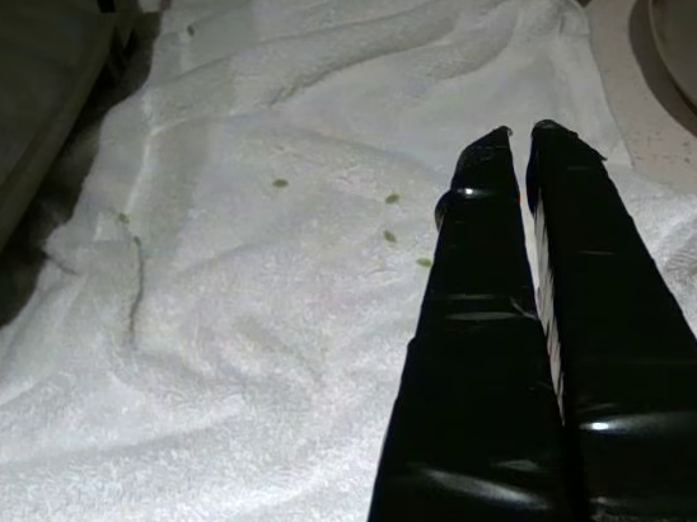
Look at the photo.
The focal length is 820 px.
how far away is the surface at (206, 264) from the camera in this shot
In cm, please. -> 40.1 cm
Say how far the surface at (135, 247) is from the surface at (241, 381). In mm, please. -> 99 mm
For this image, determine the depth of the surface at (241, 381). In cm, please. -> 35.8 cm
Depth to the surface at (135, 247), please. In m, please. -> 0.415 m
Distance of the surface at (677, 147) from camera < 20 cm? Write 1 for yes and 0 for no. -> 0
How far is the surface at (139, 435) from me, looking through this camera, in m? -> 0.348 m
